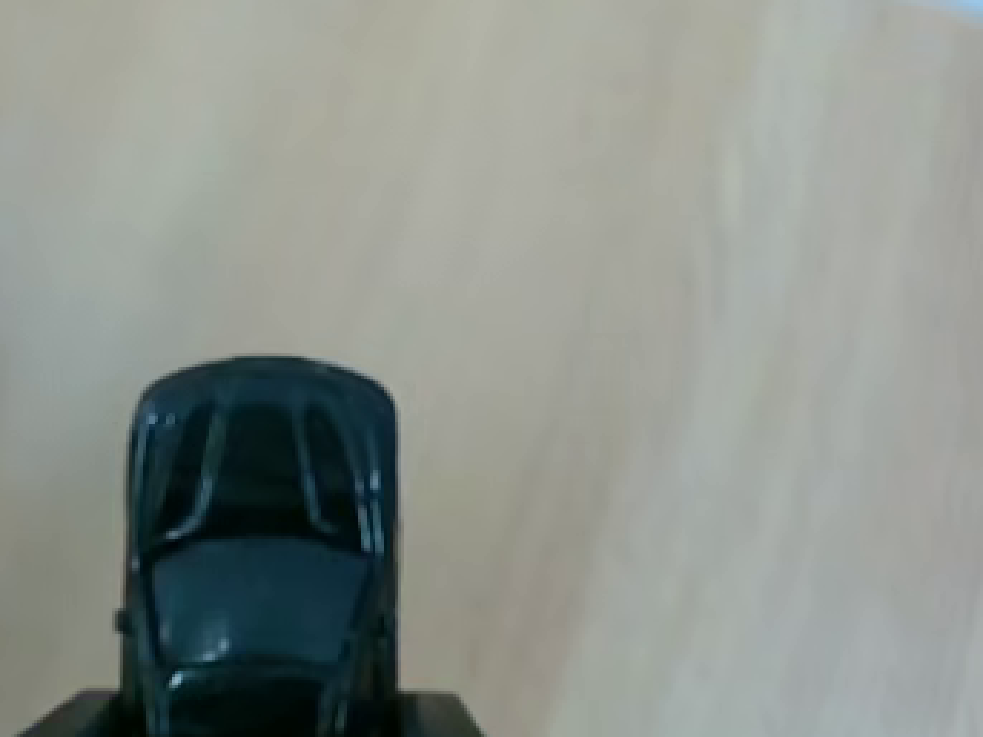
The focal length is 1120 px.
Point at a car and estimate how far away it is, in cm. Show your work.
Position in the image: (259, 569)
Edges: (125, 710), (394, 708)
Apparent size = sqrt((394 - 125)^2 + (710 - 708)^2) = 269 px
True size: about 2.6 cm
Depth = focal length * true size / apparent size = 1120 * 2.6 / 269 = 10.8 cm
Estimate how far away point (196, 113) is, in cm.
26.7
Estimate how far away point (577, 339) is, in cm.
25.4
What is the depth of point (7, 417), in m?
0.249
